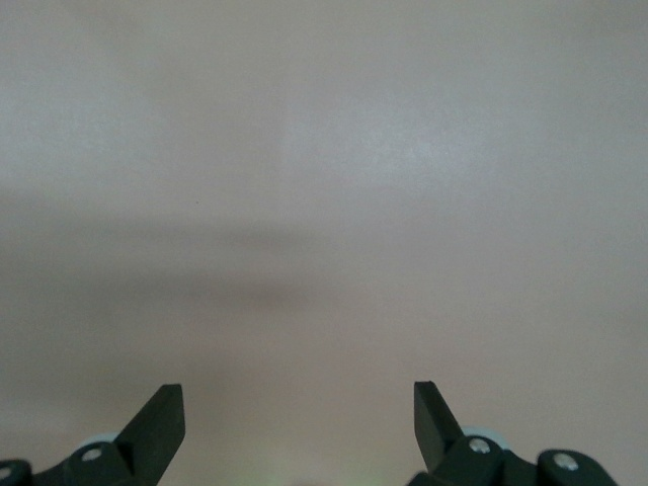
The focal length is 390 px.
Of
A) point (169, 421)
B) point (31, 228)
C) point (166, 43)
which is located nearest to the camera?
point (169, 421)

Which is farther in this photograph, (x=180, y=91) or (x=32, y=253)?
(x=32, y=253)

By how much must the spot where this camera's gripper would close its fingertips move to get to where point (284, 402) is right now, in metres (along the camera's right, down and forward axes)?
(-0.063, 0.212, 0.510)

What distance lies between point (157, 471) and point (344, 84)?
568 mm

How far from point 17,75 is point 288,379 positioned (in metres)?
0.641

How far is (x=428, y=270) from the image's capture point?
63.1cm

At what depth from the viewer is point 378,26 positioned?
0.577 meters

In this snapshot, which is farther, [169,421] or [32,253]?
[32,253]

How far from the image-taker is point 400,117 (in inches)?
23.46

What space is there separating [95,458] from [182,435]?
2.45 inches

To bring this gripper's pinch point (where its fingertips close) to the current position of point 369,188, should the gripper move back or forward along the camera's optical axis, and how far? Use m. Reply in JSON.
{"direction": "forward", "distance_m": 0.450}

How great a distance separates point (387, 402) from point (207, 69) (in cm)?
61.3

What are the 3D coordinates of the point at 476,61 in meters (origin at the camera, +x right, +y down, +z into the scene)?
(0.223, -0.274, 0.580)

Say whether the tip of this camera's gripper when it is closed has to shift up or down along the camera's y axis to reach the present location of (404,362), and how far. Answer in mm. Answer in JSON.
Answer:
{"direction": "down", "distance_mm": 139}

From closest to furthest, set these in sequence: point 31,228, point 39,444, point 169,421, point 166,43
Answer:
point 169,421 < point 166,43 < point 31,228 < point 39,444

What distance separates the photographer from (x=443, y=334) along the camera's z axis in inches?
25.47

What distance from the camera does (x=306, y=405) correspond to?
0.673m

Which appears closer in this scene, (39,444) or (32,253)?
(32,253)

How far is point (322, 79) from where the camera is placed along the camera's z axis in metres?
0.590

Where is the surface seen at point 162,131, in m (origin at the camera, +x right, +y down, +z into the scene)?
(-0.255, -0.177, 0.607)

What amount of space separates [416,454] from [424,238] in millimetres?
383

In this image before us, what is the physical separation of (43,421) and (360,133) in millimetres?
743

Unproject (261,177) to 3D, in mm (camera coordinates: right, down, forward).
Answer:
(-102, -105, 615)

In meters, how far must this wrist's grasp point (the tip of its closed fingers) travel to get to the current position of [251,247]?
0.485

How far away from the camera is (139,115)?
0.604 metres

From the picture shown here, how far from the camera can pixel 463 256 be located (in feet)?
2.053

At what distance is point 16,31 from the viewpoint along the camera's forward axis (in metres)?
0.586
